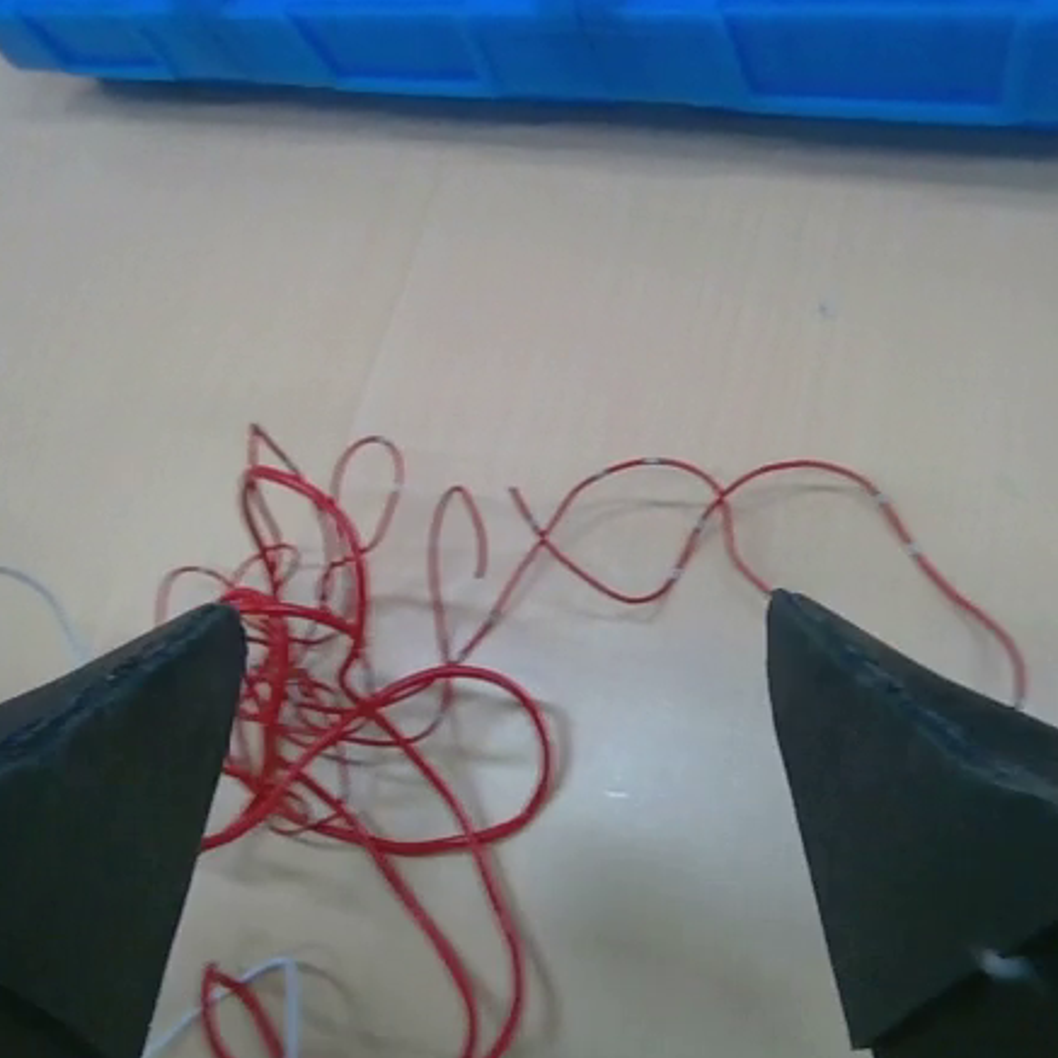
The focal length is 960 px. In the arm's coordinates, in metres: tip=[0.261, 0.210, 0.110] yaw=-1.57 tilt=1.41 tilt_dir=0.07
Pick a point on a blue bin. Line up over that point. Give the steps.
Blue bin: at (846, 15)
Going straight down, the gripper lands at: (660, 763)
Offset right in the image ≈ 0.075 m
Offset up in the image ≈ 0.156 m
Image right, in the arm's axes = (cos(yaw), sin(yaw)) = (cos(-1.57), sin(-1.57)) = (0.001, -1.000)
Image up, in the arm's axes = (-sin(yaw), cos(yaw)) = (1.000, 0.001)
Move = offset right × image right + offset up × image up = 0.075 × (0.001, -1.000) + 0.156 × (1.000, 0.001) = (0.156, -0.075) m
Goal = tip + move = (0.261, 0.210) + (0.156, -0.075) = (0.417, 0.135) m
Distance to move = √(0.156² + (-0.075)²) = 0.173 m
Lined up before moving (within 0.02 m)? 0.173 ≥ 0.02, so no
